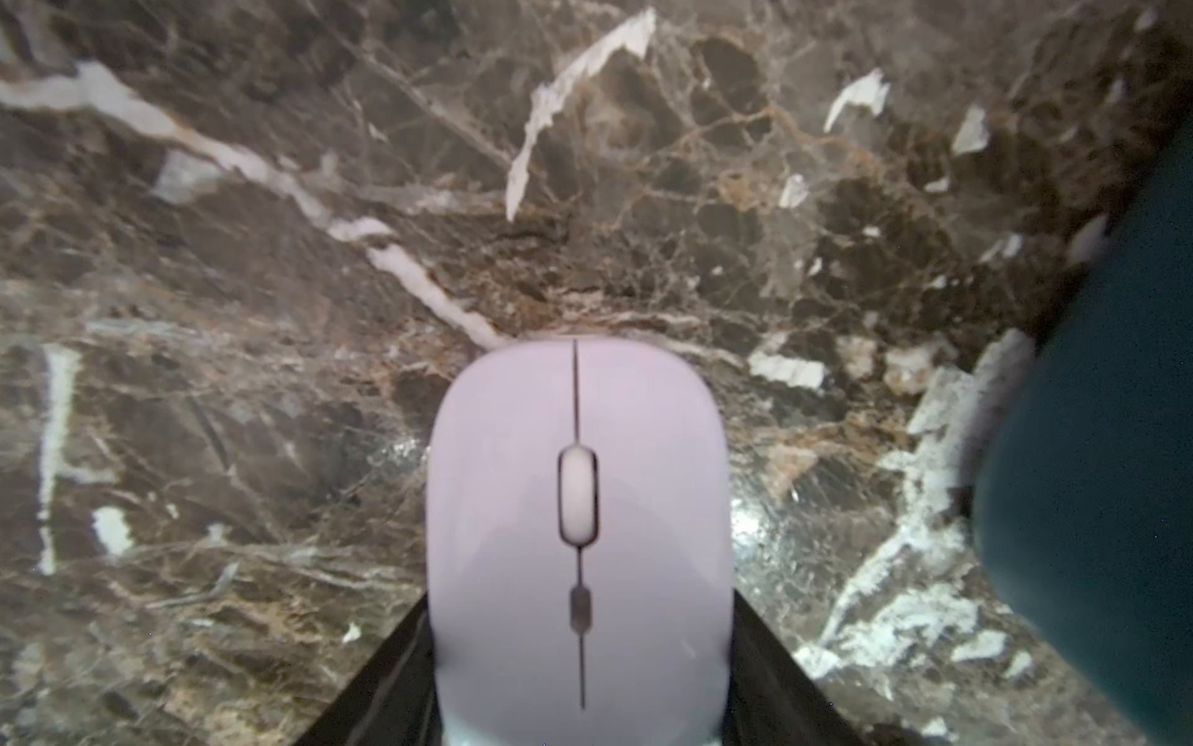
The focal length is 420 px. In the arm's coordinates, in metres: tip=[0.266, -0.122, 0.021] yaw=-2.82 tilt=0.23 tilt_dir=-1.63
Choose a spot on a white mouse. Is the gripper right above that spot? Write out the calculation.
White mouse: pixel (581, 547)
Going straight down, the gripper lands at: (583, 608)
Gap right in the image ≈ -0.002 m
Gap up in the image ≈ 0.026 m
Image right, in the arm's axes = (cos(yaw), sin(yaw)) = (cos(-2.82), sin(-2.82)) = (-0.949, -0.316)
Image up, in the arm's axes = (-sin(yaw), cos(yaw)) = (0.316, -0.949)
Move = gap right · image right + gap up · image up = -0.002 · (-0.949, -0.316) + 0.026 · (0.316, -0.949) = (0.010, -0.024) m
New position = tip + move = (0.266, -0.122) + (0.010, -0.024) = (0.276, -0.146) m
Distance to move = √(0.010² + (-0.024)²) = 0.026 m
Lined up (within 0.02 m)? 0.026 ≥ 0.02, so no
